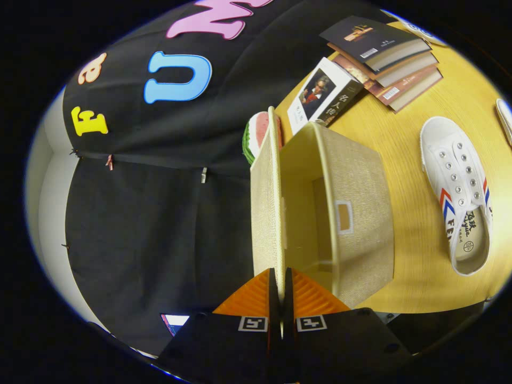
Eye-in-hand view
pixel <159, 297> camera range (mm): 834
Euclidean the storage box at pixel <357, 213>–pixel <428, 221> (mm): 143
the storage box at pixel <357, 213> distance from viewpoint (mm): 182
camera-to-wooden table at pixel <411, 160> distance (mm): 207
